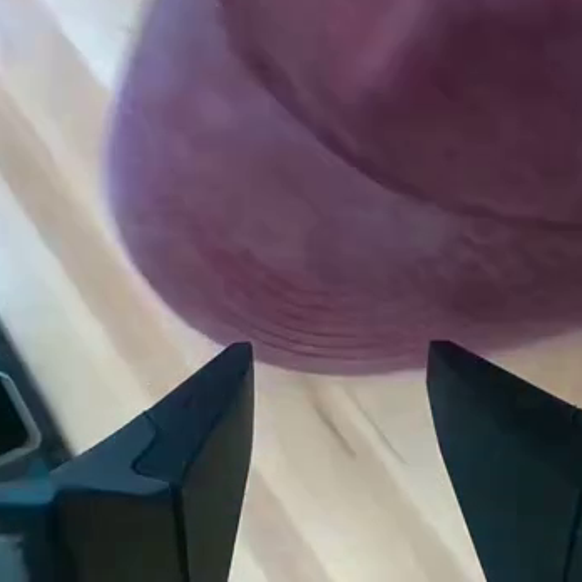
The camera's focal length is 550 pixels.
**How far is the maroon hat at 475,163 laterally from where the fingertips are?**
2.7 centimeters right

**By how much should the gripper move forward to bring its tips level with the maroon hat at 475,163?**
approximately 2.4 centimeters

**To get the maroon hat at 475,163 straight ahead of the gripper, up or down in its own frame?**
up

